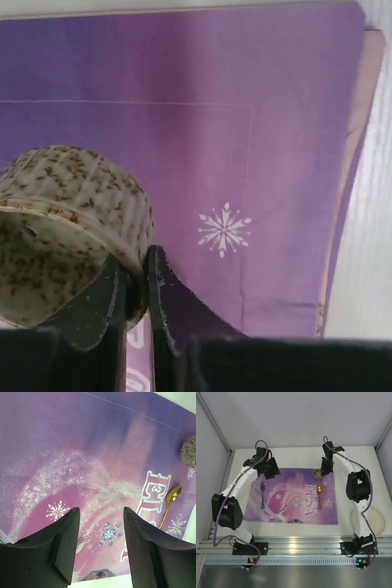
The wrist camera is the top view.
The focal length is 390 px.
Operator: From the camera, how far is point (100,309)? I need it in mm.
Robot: 84
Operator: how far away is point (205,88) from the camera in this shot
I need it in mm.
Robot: 203
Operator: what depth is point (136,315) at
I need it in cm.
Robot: 8.3
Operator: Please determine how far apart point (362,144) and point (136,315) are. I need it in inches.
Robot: 6.6
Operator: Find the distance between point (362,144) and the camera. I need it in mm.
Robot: 209
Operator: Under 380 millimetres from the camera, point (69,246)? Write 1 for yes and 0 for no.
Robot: 1
